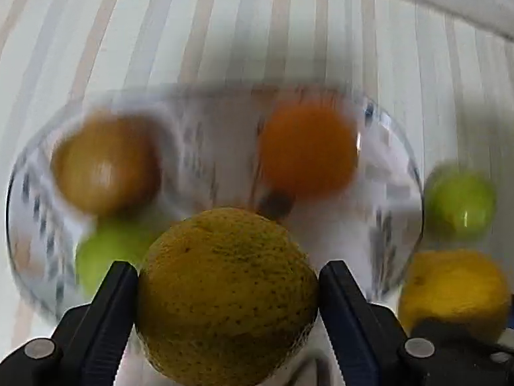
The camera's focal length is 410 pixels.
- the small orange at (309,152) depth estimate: 9 in
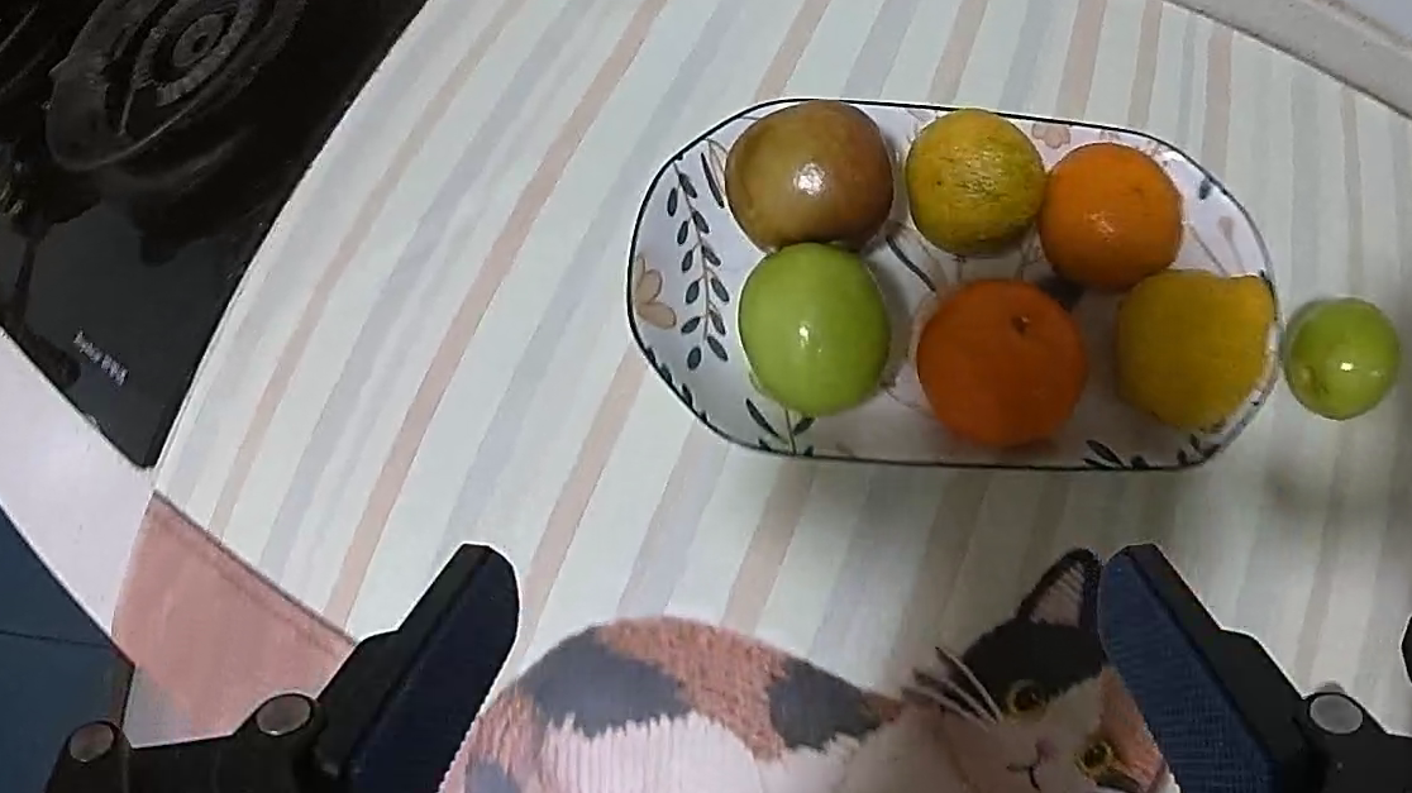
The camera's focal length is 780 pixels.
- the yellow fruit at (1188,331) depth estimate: 10 in
